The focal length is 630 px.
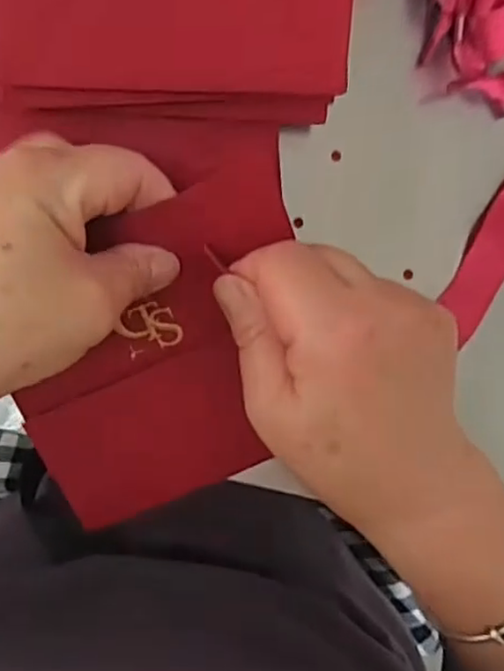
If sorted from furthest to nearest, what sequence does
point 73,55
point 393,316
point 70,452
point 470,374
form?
point 470,374, point 70,452, point 73,55, point 393,316

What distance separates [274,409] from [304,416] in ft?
0.039

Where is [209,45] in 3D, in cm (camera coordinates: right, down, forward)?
(-2.0, -12.2, 26.9)

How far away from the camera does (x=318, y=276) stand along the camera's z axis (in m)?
0.227

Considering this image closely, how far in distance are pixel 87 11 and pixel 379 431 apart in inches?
7.81

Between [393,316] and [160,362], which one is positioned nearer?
[393,316]

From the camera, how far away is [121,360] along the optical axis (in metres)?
0.274

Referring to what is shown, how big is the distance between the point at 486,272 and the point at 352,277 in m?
0.115

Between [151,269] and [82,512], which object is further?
[82,512]

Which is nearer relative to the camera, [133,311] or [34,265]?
[34,265]

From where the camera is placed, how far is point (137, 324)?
0.880 ft

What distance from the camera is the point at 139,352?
275 millimetres

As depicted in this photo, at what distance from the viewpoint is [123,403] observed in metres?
0.284

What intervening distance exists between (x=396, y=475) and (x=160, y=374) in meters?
0.110

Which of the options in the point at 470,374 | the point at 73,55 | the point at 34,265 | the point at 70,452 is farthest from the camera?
the point at 470,374

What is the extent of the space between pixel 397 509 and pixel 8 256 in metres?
0.163

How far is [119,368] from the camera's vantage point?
0.275m

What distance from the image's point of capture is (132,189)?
216 millimetres

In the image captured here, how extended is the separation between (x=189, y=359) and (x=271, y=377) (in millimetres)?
62

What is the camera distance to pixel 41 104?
0.842 feet

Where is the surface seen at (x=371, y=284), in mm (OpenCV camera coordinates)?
(40, -17, 232)

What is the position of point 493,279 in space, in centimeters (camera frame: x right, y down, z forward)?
(11.0, -2.5, 31.8)

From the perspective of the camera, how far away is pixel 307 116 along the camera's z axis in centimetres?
28.8
